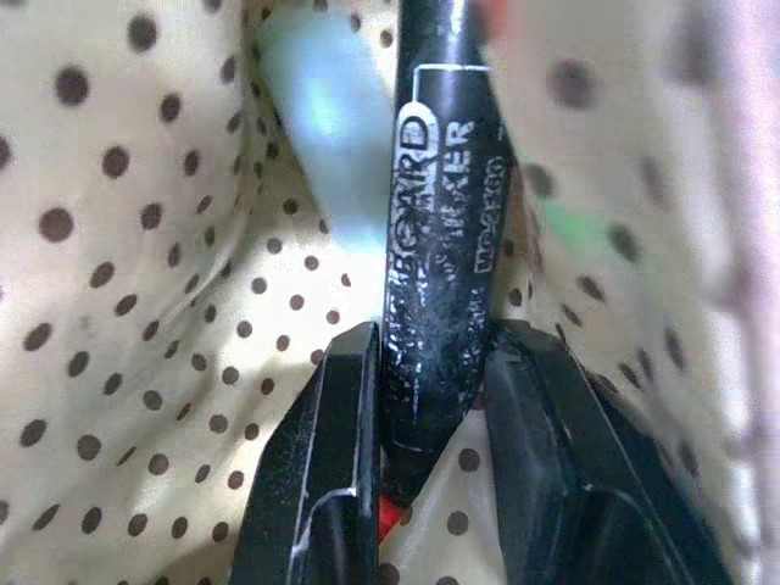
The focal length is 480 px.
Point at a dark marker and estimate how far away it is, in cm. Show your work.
Location: (441, 243)
Opposite edges: (386, 251), (496, 257)
Apparent size = √((496 − 386)² + (257 − 251)²) = 110 px
True size ≈ 1.8 cm
Distance from the camera = focal length × true size / apparent size = 480 × 1.8 / 110 = 7.9 cm
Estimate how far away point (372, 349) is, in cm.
8.7
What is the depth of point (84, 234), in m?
0.07
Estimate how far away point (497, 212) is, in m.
0.08
